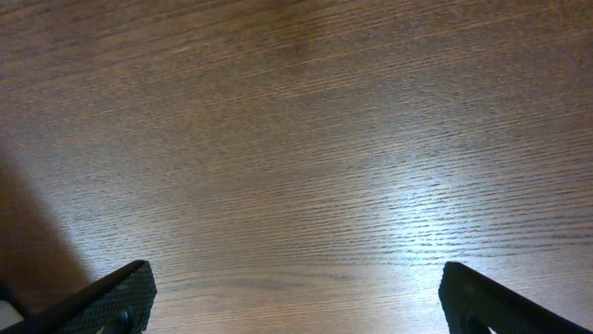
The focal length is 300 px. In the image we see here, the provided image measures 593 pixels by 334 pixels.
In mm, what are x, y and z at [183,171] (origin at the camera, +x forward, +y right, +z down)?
(174, -64, 3)

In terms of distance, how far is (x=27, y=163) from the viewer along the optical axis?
176 mm

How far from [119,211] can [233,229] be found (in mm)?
73

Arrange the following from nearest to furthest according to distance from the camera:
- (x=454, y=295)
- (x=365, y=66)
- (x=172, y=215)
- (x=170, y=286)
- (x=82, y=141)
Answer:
(x=454, y=295)
(x=365, y=66)
(x=82, y=141)
(x=172, y=215)
(x=170, y=286)

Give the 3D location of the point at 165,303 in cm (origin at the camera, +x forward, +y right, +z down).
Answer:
(22.7, -9.8, 10.5)

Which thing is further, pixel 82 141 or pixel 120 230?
pixel 120 230

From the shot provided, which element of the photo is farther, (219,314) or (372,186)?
(219,314)

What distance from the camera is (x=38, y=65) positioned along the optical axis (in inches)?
5.89

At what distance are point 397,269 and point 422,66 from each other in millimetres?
133

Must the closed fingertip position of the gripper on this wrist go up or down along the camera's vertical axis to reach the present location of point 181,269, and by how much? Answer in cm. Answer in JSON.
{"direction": "down", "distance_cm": 3.8}

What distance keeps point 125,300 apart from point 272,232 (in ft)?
0.38

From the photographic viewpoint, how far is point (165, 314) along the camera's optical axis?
232 millimetres

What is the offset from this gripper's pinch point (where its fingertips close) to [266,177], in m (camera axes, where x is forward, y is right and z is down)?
(0.080, -0.016, -0.028)

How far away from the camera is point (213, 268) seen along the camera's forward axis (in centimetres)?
20.8

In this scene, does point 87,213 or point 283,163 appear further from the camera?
point 87,213

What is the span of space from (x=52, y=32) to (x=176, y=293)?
179 millimetres

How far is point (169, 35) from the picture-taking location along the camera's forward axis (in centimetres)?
14.2

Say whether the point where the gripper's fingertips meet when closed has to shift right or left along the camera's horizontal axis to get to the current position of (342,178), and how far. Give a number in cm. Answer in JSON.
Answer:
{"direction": "right", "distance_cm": 2.8}

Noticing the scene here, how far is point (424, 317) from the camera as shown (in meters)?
0.23

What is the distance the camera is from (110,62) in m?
0.15

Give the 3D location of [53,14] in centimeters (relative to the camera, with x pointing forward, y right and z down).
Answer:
(13.9, -11.2, -7.1)

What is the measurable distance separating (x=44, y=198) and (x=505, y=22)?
0.888 ft

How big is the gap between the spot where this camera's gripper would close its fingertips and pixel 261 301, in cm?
14.5

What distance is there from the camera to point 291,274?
0.21 meters

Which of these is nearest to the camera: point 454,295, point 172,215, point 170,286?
point 454,295

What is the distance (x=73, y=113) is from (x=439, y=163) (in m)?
0.20

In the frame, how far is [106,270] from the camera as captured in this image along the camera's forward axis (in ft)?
0.70
